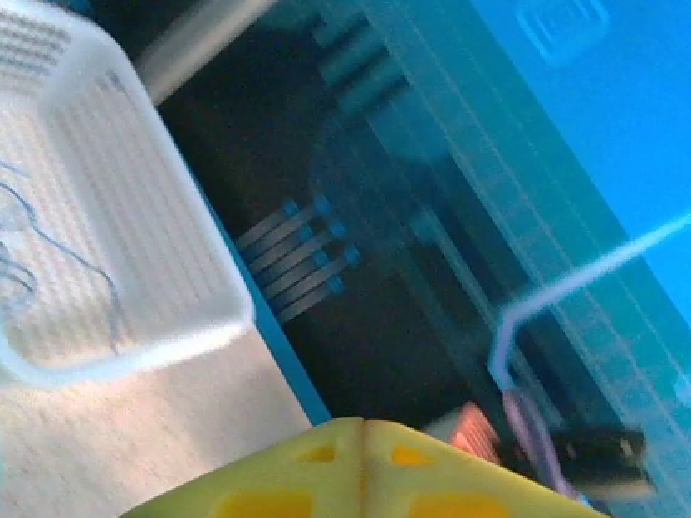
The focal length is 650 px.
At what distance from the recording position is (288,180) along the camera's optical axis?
2.663ft

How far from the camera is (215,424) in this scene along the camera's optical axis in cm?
63.8

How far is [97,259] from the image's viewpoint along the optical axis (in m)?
0.611

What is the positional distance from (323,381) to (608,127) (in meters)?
0.450

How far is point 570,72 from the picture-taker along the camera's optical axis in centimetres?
66.4

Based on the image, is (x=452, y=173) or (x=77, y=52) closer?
(x=77, y=52)

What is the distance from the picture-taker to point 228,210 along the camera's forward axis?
0.851 metres

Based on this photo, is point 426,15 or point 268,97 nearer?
point 426,15

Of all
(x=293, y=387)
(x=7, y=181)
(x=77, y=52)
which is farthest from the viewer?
(x=293, y=387)

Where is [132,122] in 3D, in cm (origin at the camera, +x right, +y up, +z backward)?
(-21.1, 13.6, -63.5)

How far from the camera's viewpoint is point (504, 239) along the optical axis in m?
0.716

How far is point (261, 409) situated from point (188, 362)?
10.4 cm

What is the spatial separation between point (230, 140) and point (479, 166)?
327mm

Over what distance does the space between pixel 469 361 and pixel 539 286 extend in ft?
0.390

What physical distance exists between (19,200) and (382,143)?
1.280 feet

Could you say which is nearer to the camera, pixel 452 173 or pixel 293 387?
pixel 452 173

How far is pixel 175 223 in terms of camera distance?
24.30 inches

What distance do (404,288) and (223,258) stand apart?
0.248 m

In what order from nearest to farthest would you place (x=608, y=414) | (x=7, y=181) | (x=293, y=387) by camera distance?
1. (x=7, y=181)
2. (x=608, y=414)
3. (x=293, y=387)

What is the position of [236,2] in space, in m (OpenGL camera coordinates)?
(-0.133, 0.313, -0.772)

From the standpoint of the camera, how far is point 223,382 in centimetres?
68.2

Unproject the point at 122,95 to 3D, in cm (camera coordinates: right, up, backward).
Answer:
(-22.3, 16.4, -63.9)

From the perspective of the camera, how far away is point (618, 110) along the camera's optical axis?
65.1cm
